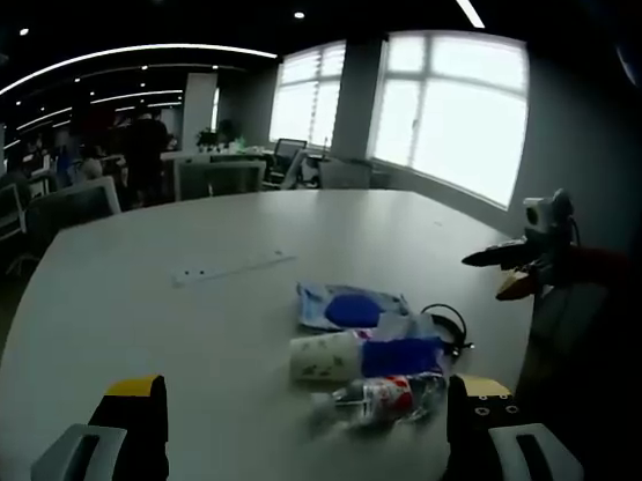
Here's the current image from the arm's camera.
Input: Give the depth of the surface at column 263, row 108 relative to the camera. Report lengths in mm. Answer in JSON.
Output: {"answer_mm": 4839}
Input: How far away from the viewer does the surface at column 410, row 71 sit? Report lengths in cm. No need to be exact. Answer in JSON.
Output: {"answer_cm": 236}
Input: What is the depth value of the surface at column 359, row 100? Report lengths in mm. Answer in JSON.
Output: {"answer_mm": 2985}
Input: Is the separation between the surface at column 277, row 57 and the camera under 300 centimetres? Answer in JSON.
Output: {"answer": false}
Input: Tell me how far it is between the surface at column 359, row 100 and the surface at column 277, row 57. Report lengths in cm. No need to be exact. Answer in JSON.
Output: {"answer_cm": 280}
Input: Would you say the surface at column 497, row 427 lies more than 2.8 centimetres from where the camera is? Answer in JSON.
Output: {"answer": true}
